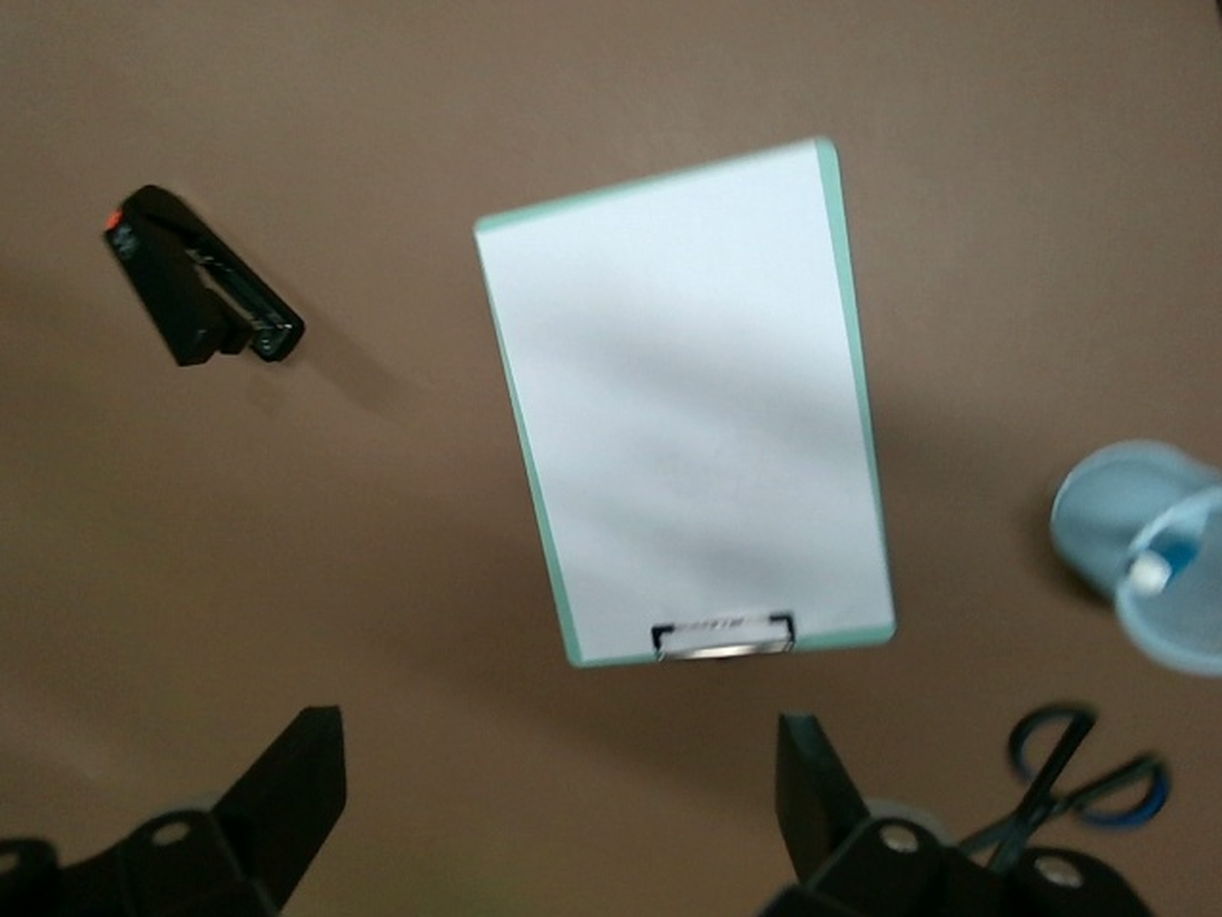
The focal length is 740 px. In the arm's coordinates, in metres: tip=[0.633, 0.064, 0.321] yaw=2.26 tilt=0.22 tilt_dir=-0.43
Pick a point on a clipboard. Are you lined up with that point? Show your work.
Clipboard: at (676, 310)
Spot straight below the gripper: (692, 450)
Gap right in the image ≈ -0.011 m
Gap up in the image ≈ 0.088 m
Image right, in the arm's axes = (cos(yaw), sin(yaw)) = (cos(2.26), sin(2.26)) = (-0.636, 0.772)
Image up, in the arm's axes = (-sin(yaw), cos(yaw)) = (-0.772, -0.636)
Move = gap right * image right + gap up * image up = -0.011 * (-0.636, 0.772) + 0.088 * (-0.772, -0.636) = (-0.061, -0.064) m
New position = tip + move = (0.633, 0.064) + (-0.061, -0.064) = (0.572, 0.000) m
Distance to move = sqrt((-0.061)^2 + (-0.064)^2) = 0.088 m
Lined up (within 0.02 m)? 0.088 >= 0.02, so no
